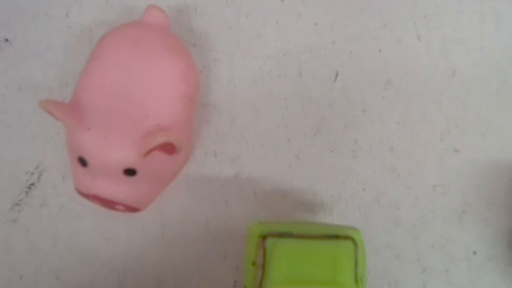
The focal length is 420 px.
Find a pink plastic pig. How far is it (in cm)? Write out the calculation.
Location: (126, 116)
Endpoints: (73, 176), (190, 53)
Apparent span = √((190 - 73)² + (176 - 53)²) = 170 px
True span ≈ 4.1 cm
Distance from the camera = focal length · true span / apparent span = 420 · 4.1 / 170 = 10.1 cm
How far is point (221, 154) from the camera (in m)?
0.13
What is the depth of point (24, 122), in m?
0.12
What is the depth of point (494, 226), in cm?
13.2
